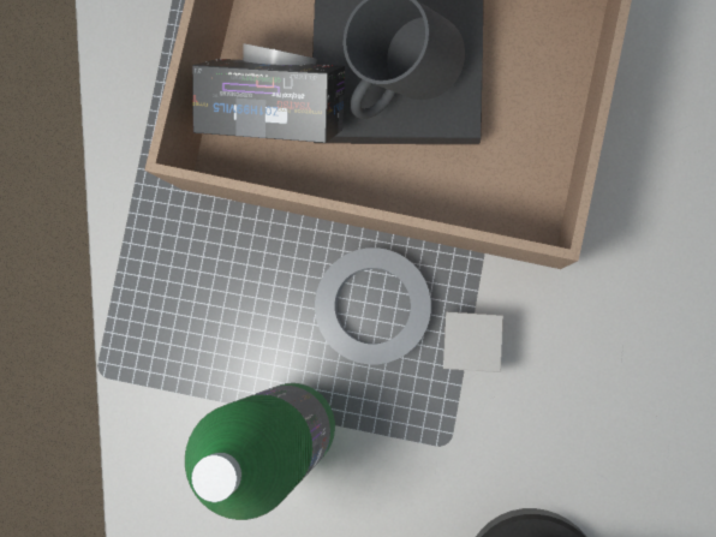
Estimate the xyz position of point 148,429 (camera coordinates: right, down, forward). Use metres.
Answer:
(-0.218, 0.167, 0.927)

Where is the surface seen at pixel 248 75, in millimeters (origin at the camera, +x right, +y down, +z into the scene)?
(-100, -176, 805)

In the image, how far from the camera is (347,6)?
894 millimetres

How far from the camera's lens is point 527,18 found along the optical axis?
2.991 ft

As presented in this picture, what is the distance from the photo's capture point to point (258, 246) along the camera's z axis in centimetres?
92.7

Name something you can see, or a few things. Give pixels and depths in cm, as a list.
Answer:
- mug [395, 47]: 87.7 cm
- block [472, 341]: 84.7 cm
- box [268, 100]: 80.8 cm

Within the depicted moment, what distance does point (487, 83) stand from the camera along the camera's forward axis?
0.91 metres

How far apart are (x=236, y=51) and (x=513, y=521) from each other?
55.2 centimetres

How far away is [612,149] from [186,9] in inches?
17.33

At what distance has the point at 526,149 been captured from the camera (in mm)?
904

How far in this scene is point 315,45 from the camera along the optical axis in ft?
2.94

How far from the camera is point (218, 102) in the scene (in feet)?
2.69

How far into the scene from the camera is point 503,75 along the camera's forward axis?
911 millimetres
